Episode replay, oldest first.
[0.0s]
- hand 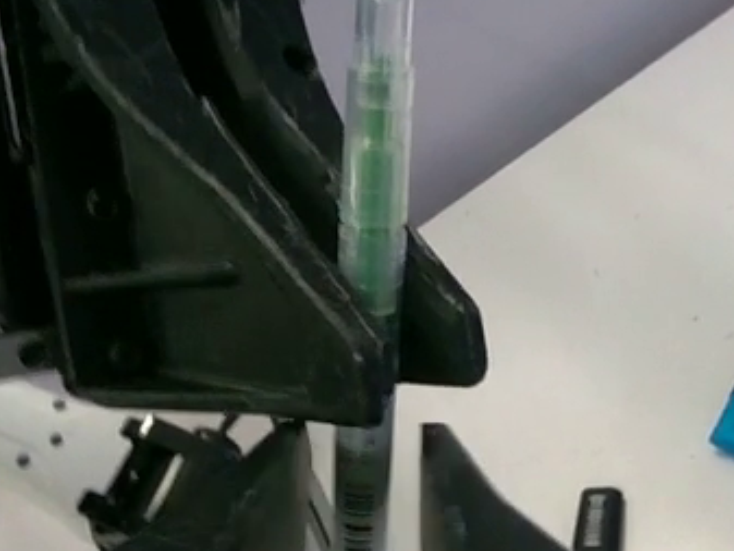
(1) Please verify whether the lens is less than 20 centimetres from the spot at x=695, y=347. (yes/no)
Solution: No.
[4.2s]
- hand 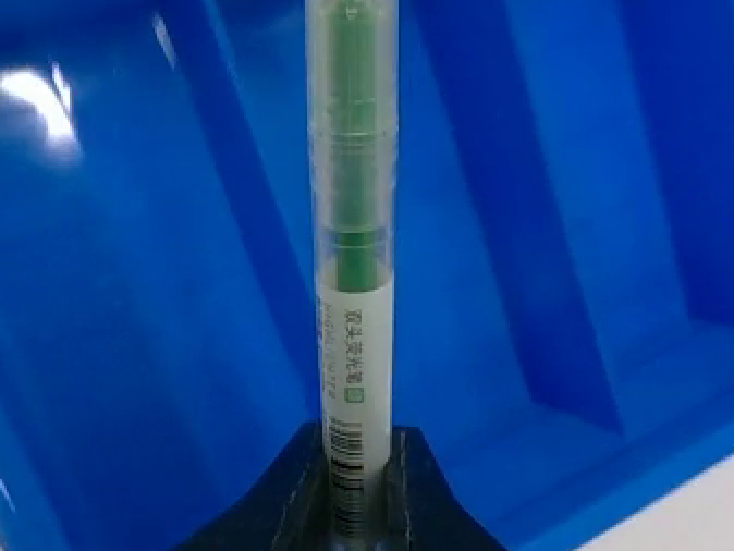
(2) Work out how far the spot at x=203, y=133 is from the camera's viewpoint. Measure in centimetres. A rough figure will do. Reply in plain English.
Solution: Close to 27 centimetres.
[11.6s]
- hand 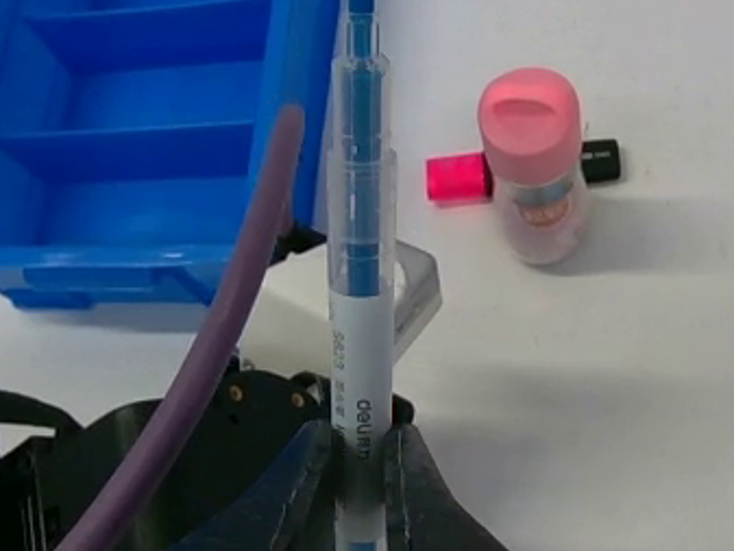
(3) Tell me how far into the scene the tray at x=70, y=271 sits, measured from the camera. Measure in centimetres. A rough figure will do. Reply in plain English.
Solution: 44 centimetres or so.
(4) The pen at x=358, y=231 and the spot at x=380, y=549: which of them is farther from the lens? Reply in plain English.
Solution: The pen at x=358, y=231 lies farther out.
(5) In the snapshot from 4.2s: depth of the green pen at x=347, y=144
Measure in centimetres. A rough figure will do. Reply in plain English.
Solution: 9 centimetres from the camera.
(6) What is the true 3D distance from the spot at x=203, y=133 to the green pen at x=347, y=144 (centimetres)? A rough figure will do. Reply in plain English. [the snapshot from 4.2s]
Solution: Best guess: 19 centimetres.
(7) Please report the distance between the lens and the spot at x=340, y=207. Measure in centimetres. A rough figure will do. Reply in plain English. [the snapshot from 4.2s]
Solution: Around 10 centimetres.
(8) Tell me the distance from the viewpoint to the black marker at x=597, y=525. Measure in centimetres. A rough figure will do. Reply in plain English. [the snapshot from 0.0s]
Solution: Maybe 45 centimetres.
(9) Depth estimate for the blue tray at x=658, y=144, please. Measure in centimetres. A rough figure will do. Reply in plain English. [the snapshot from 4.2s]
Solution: Depth: 33 centimetres.
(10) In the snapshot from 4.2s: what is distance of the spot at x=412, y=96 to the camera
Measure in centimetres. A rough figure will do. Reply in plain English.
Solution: 30 centimetres or so.
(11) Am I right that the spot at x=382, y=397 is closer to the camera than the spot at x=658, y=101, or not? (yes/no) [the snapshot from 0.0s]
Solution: Yes.
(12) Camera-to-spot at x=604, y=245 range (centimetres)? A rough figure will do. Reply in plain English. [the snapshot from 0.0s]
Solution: The depth is 62 centimetres.
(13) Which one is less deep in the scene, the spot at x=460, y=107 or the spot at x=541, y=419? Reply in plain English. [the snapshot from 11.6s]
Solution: The spot at x=541, y=419 is nearer the lens.
